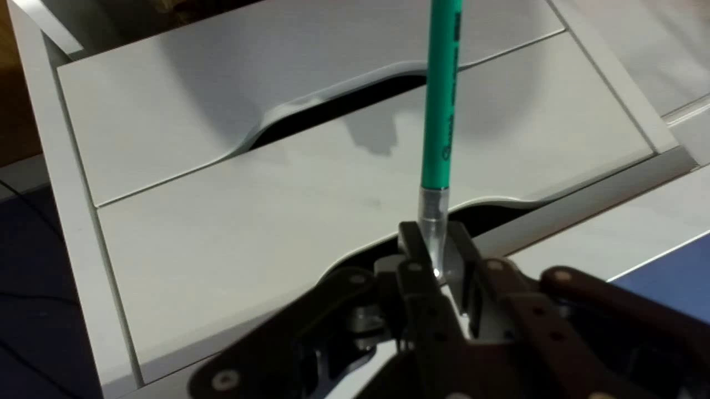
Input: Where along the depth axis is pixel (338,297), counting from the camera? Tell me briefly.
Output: The camera is 0.110 m from pixel (338,297).
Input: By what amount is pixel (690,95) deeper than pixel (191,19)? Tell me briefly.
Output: Pixel (690,95) sits 0.592 m further back.
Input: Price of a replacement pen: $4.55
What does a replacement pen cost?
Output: A replacement pen costs $4.55.
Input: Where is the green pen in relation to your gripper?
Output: The green pen is held between the jaws of my gripper.
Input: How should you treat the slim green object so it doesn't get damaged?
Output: Grip it gently and avoid bending it.
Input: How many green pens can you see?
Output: I can see one green pen.
